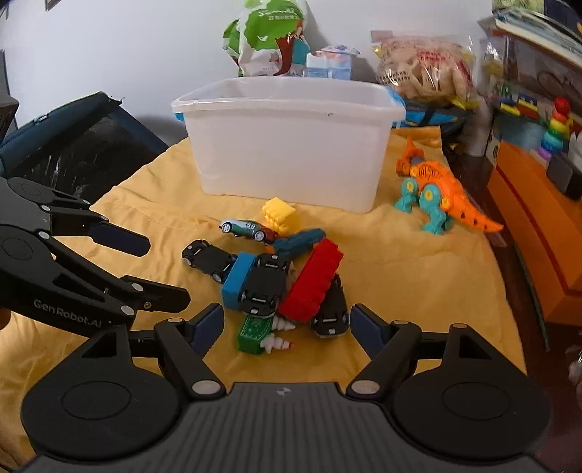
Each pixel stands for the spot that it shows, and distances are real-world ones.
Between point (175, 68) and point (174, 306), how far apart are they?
0.902 metres

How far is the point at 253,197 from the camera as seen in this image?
13.69 inches

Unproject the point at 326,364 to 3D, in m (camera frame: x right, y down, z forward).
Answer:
(0.029, 0.085, 0.179)

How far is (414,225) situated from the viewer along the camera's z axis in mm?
299

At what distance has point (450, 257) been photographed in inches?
9.35

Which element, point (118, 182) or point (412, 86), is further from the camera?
point (118, 182)

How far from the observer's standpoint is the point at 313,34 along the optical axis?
56.6 centimetres

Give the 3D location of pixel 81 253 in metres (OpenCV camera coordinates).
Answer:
(-0.255, 0.011, 0.271)

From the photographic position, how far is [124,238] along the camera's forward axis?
0.581ft

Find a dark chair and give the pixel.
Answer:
(73,146)

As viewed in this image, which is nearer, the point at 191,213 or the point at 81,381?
the point at 81,381

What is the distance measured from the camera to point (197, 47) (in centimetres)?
66.6

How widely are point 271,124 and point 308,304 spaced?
0.632 ft

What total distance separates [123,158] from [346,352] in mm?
821

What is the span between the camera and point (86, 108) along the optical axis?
46.3 cm

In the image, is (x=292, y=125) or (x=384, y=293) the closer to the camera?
(x=384, y=293)

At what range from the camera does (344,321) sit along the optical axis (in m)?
0.190

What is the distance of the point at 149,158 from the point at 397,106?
28.28 inches
